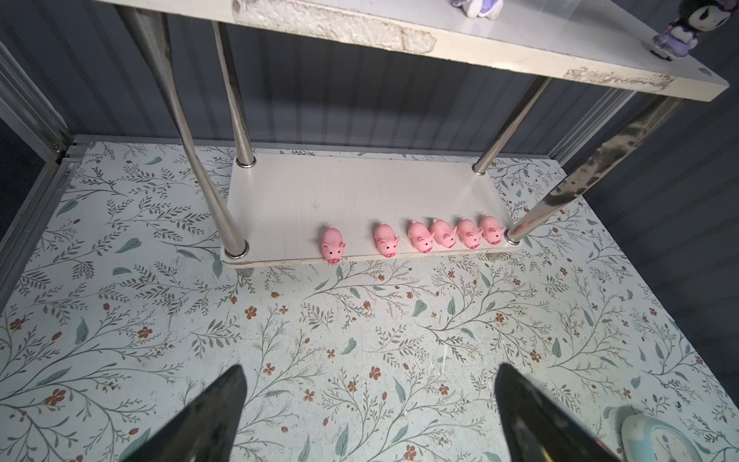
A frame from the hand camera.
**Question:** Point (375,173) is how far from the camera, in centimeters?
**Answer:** 48.8 cm

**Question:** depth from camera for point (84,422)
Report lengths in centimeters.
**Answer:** 28.5 cm

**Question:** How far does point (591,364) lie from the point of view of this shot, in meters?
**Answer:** 0.448 m

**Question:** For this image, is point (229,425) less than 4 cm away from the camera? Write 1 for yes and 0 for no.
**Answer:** 0

